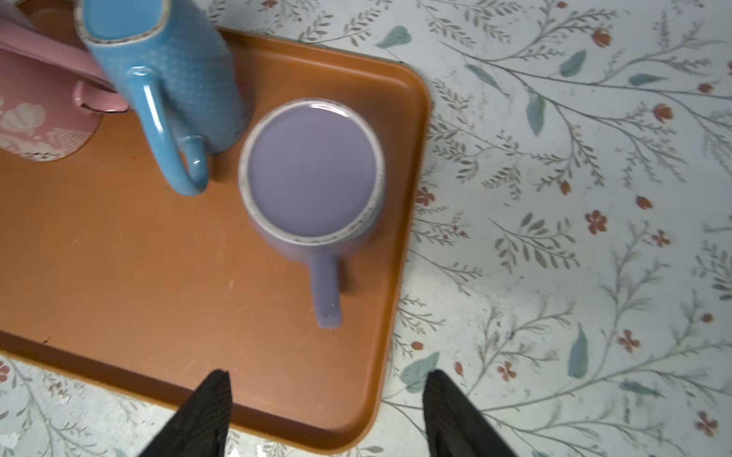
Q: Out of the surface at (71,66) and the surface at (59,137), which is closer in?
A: The surface at (71,66).
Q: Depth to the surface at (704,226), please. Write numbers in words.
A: Twenty-seven centimetres.
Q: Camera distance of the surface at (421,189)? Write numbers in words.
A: Twenty-five centimetres.
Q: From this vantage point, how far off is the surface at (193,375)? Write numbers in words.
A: Twenty-two centimetres.
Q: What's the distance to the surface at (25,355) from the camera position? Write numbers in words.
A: Twenty centimetres.
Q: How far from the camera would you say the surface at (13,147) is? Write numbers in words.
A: Twenty centimetres.
